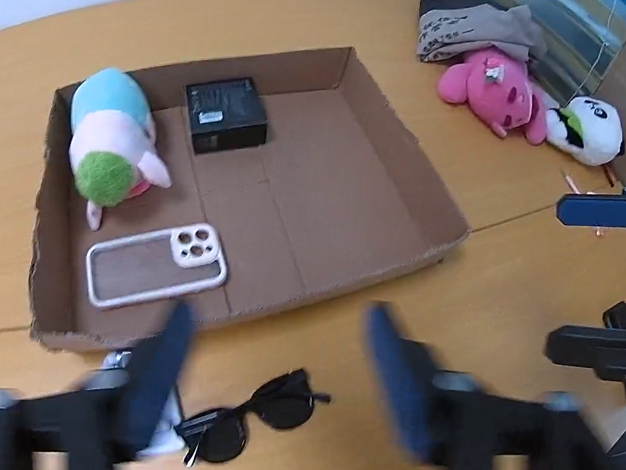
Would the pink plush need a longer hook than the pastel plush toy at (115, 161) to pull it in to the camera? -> Yes
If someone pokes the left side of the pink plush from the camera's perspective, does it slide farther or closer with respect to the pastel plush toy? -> Farther
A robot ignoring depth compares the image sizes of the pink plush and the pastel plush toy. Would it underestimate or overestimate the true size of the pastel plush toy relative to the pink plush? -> Overestimate
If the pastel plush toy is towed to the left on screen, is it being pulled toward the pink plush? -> No
